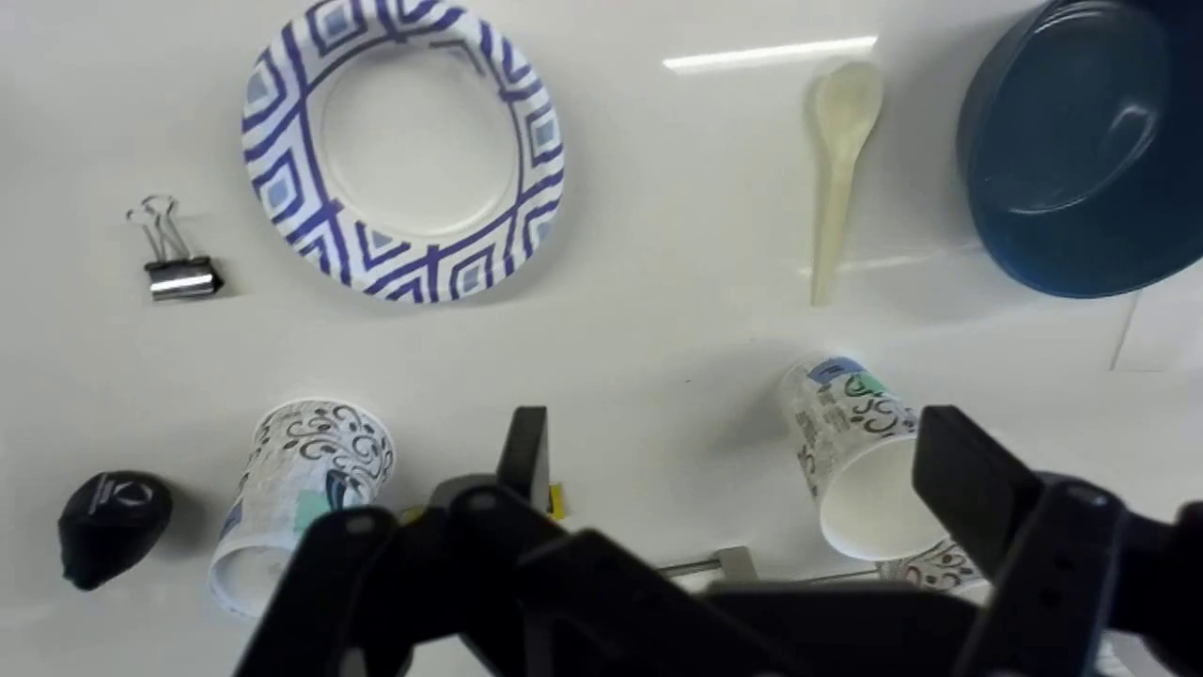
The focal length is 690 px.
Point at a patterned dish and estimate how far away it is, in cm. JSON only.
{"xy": [419, 141], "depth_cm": 35.8}
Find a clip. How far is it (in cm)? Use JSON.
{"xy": [184, 278], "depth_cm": 37.3}
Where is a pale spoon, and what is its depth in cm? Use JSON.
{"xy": [839, 169], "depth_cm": 38.7}
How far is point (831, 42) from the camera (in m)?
0.359
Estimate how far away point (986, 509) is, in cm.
13.1
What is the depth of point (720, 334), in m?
0.438
